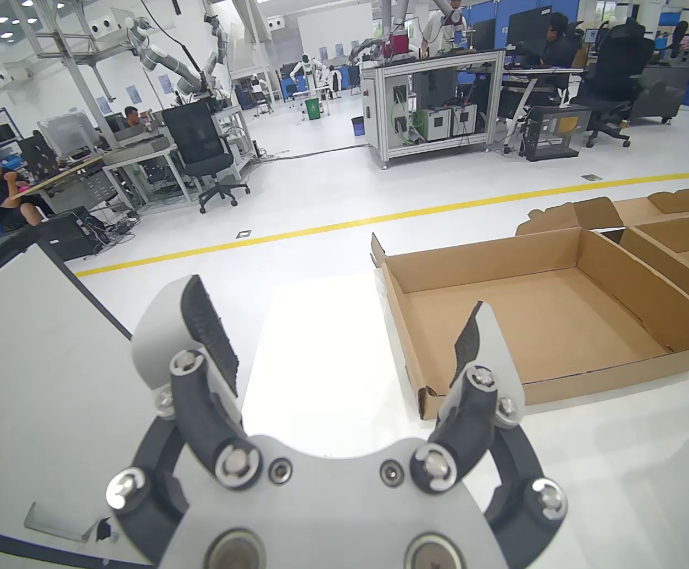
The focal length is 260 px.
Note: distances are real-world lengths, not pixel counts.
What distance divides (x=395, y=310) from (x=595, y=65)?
3.750 metres

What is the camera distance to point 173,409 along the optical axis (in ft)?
0.243

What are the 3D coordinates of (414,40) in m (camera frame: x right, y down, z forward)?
(0.814, -2.850, 2.961)

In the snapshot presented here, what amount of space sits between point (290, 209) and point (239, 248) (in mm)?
719

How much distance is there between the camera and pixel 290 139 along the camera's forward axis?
4761 mm

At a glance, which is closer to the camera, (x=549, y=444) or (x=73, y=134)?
(x=549, y=444)

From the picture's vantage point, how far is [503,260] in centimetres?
41.7

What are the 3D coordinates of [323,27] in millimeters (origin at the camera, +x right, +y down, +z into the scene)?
(-420, -5167, 5031)

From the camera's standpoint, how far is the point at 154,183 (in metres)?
3.652

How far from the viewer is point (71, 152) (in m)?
2.917

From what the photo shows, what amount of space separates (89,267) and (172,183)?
71.77 inches

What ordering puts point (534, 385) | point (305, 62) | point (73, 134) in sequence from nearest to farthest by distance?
point (534, 385)
point (73, 134)
point (305, 62)

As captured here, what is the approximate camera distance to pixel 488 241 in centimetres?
40.9

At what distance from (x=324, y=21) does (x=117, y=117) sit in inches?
169.81

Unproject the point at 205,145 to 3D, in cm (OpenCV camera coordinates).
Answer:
(-155.1, -155.0, 282.2)

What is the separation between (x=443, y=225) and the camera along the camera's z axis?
1939mm

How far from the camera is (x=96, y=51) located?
3108 mm

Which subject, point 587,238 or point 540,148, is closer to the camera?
point 587,238

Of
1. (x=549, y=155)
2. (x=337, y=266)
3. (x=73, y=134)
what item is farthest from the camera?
(x=73, y=134)

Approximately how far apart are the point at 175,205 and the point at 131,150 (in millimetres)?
764

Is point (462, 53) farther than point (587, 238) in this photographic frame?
Yes

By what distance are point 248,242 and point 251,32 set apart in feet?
18.078

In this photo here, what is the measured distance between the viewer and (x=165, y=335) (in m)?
0.083
